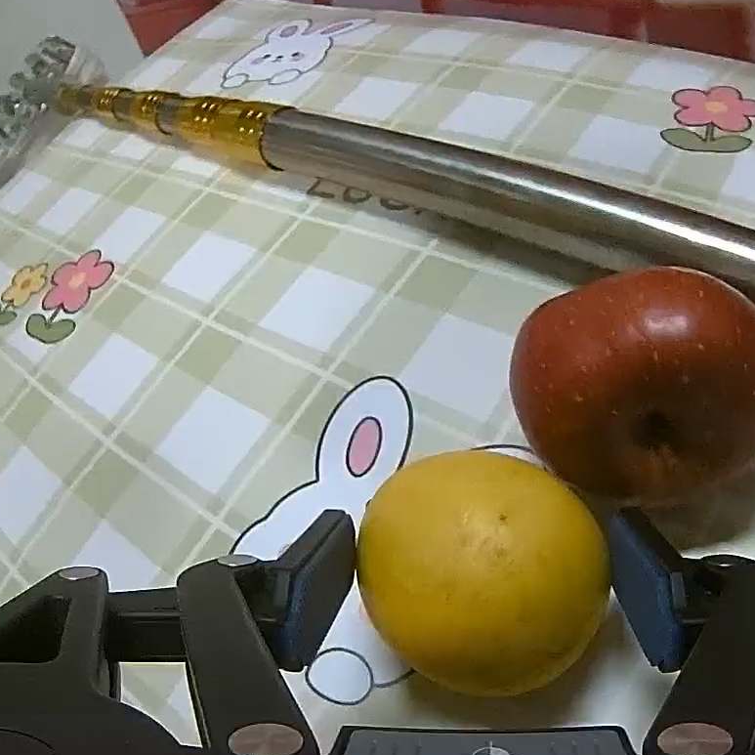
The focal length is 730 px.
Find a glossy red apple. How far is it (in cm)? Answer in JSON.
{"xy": [649, 379], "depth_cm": 16.3}
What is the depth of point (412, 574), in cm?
12.2
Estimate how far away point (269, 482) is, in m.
0.227
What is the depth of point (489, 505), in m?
0.125
